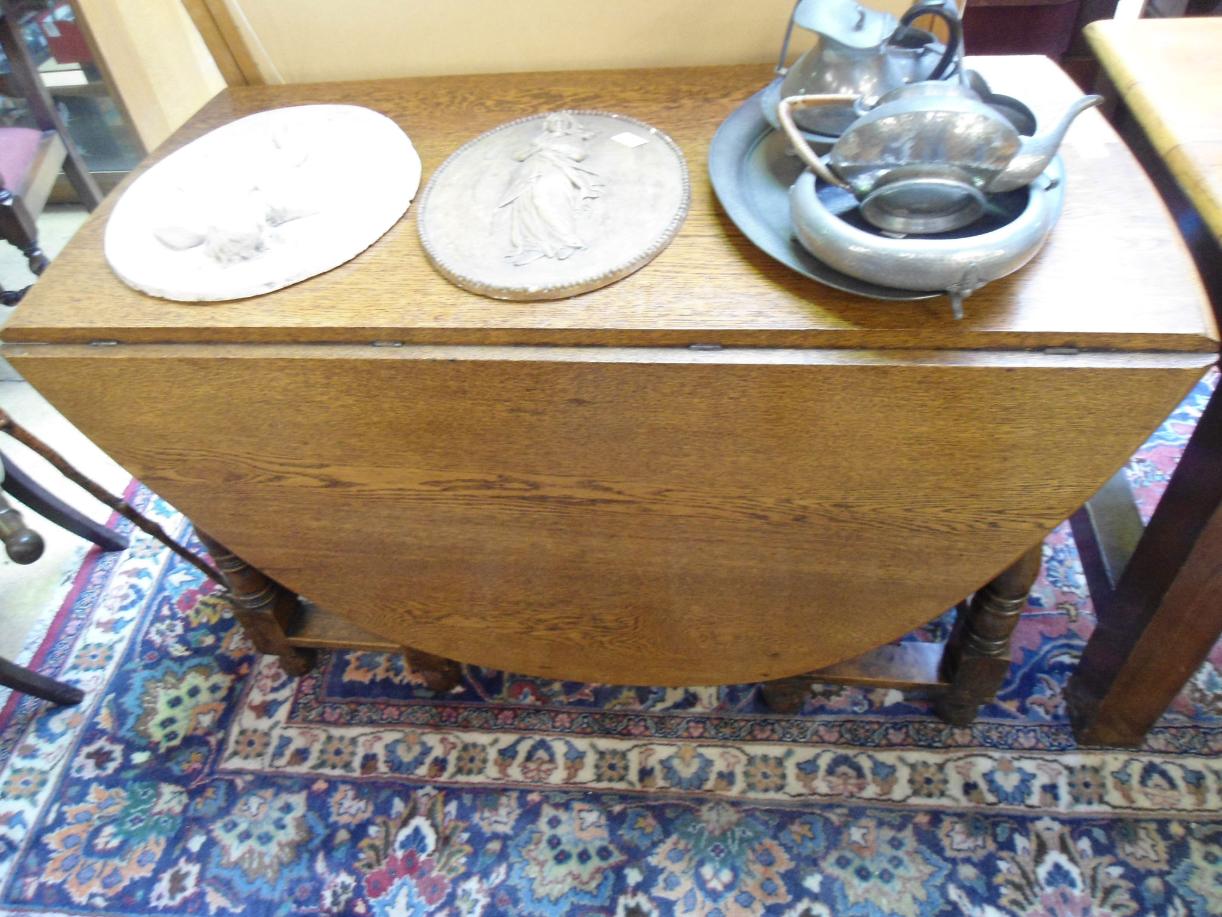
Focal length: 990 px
**Question:** How long is the white oval ceramic plaque @ (262,203) from one end to the other in centimeters?
**Answer:** ~33.1 cm.

**Question:** Which one is deeper in the image, the round metal tray @ (768,199) or the small pewter bowl?
**Answer:** The round metal tray.

**Question:** Compare the depth of the pewter teapot @ (929,154) and the white oval ceramic plaque @ (262,203). Which is farther?
**Answer:** The white oval ceramic plaque.

